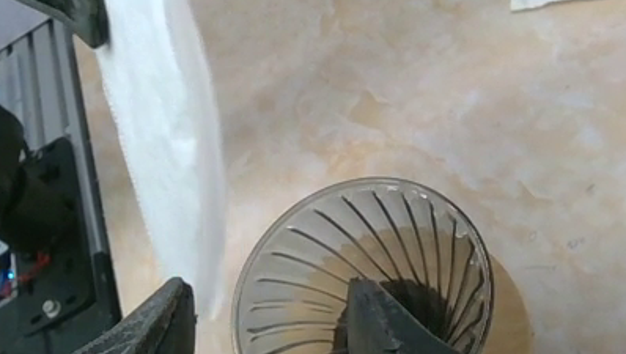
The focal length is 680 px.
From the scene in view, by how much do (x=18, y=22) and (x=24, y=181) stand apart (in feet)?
1.049

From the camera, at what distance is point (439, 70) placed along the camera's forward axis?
1.727 ft

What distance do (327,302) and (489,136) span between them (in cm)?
21.3

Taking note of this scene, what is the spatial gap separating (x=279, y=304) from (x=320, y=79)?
11.96 inches

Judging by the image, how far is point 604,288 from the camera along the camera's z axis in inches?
15.48

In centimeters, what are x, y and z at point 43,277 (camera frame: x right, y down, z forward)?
(-22.7, 8.5, 56.2)

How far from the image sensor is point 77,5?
192mm

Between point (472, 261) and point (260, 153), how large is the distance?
31.2 cm

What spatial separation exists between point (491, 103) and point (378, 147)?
8.7cm

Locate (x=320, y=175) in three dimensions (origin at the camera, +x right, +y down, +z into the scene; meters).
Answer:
(0.005, -0.001, 0.519)

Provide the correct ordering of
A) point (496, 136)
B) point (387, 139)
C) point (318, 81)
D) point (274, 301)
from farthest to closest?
point (318, 81)
point (387, 139)
point (496, 136)
point (274, 301)

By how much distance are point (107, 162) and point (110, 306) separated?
151 mm

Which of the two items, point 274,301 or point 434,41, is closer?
point 274,301

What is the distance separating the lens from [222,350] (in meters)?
0.472

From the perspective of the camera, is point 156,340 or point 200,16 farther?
point 200,16

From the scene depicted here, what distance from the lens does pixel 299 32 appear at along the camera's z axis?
2.006 ft

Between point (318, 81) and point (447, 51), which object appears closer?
point (447, 51)

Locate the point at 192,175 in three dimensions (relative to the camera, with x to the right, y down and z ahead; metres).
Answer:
(-0.026, 0.000, 0.147)

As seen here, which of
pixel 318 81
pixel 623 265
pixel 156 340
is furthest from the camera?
pixel 318 81

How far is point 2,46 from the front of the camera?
0.802 meters

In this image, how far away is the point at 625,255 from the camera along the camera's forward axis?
0.399 m

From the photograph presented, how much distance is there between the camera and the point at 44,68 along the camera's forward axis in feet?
2.431

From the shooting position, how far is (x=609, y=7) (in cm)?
49.5
